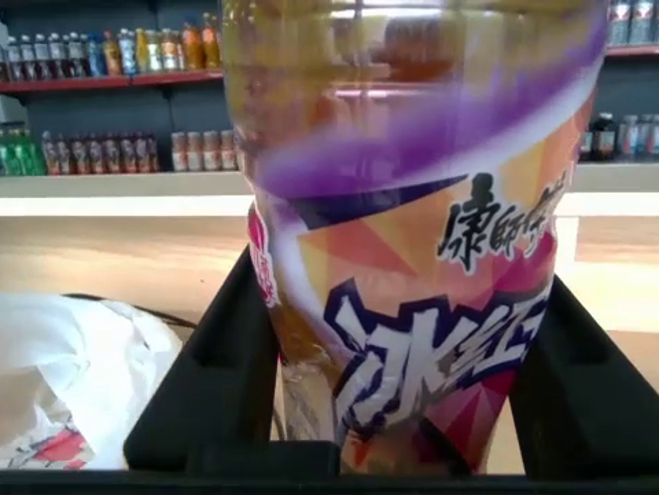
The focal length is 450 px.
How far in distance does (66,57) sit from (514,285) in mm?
1986

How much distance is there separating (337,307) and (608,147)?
176.9cm

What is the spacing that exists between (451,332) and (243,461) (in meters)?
0.037

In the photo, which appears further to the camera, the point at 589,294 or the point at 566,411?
the point at 589,294

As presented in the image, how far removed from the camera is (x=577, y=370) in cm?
7.5

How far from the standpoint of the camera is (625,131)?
1.479 meters

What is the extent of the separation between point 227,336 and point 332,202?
3.8cm

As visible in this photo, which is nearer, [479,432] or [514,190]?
[514,190]

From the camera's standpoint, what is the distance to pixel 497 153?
0.198 ft

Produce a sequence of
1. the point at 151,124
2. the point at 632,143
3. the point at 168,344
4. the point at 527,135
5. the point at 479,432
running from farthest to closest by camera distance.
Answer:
the point at 151,124 > the point at 632,143 > the point at 168,344 > the point at 479,432 > the point at 527,135

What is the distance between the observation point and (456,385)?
8.2 centimetres

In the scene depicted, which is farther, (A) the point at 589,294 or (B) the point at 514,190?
(A) the point at 589,294

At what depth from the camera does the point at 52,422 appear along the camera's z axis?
38.3cm

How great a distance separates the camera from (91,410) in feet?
1.219

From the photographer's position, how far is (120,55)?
65.81 inches

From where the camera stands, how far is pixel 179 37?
167.1 centimetres

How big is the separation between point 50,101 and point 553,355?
2.202m

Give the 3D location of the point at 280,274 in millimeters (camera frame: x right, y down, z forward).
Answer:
(-8, 4, 77)

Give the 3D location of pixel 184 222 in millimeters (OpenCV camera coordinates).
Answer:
(-169, -30, 540)

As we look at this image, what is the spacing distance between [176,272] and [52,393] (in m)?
0.200

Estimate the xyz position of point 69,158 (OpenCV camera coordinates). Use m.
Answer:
(-1.004, -0.344, 1.800)

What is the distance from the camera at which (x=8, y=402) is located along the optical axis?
38.6 centimetres

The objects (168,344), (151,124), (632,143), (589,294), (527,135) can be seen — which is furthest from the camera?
(151,124)
